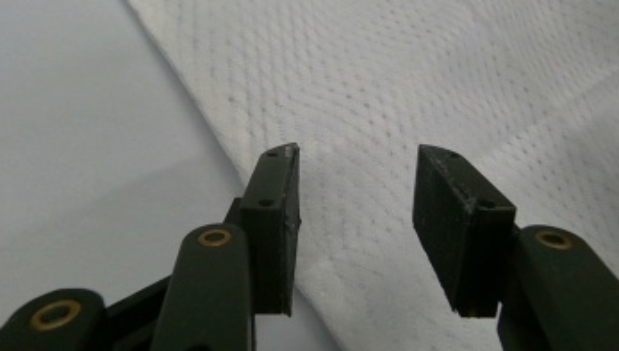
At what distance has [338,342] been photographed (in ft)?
0.381

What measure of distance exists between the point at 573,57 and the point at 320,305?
0.633ft

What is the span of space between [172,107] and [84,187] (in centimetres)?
3.8

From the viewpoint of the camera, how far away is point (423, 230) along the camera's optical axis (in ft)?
0.310

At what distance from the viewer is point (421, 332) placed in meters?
0.121

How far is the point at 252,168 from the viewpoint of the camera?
0.433 ft

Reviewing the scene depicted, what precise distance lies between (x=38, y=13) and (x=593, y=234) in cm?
23.0

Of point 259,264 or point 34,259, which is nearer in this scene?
point 259,264

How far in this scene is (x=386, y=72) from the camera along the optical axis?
0.536 ft

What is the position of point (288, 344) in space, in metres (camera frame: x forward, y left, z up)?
(0.112, 0.006, -0.049)

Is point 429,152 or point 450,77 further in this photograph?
point 450,77

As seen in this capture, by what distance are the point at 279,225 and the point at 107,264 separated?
0.205 ft

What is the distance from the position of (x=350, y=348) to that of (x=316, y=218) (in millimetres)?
41

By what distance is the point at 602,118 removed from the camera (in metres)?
0.189

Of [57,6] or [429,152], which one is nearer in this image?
[429,152]

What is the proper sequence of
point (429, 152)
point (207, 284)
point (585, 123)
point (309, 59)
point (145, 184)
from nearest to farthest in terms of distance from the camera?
point (207, 284)
point (429, 152)
point (145, 184)
point (309, 59)
point (585, 123)

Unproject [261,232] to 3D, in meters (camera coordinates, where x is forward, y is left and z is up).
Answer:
(0.076, 0.009, -0.011)

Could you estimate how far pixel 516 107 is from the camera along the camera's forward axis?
0.580 ft

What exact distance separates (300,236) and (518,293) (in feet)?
0.214

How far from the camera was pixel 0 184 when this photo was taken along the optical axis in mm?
112

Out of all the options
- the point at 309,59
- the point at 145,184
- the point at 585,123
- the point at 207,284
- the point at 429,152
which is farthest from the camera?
the point at 585,123

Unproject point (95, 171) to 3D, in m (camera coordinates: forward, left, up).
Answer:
(0.119, 0.065, 0.001)

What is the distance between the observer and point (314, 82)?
153mm
